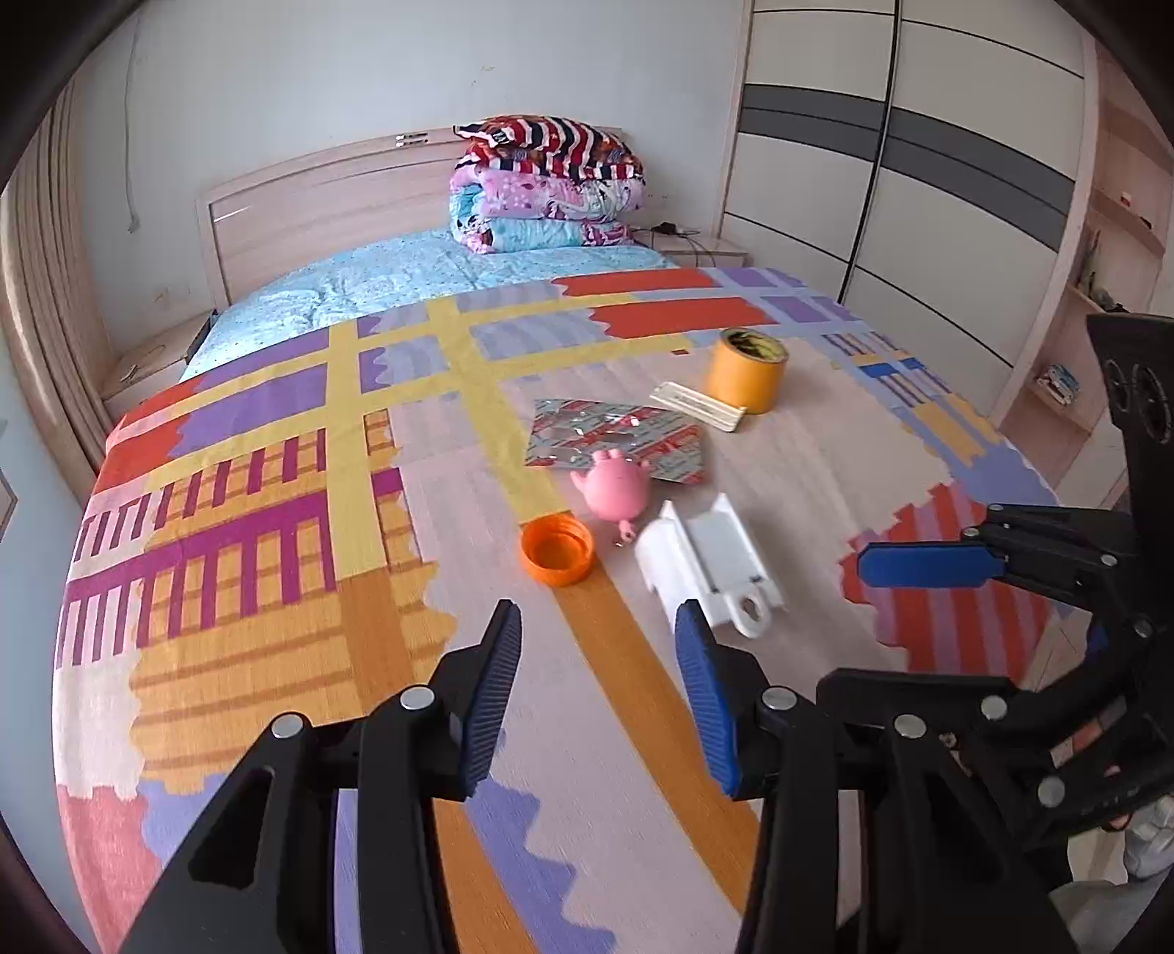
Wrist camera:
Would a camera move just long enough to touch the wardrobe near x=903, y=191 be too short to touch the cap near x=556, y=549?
no
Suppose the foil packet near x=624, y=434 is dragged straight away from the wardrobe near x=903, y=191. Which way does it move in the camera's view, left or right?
left
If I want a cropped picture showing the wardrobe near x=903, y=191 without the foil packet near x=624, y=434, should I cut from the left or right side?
left
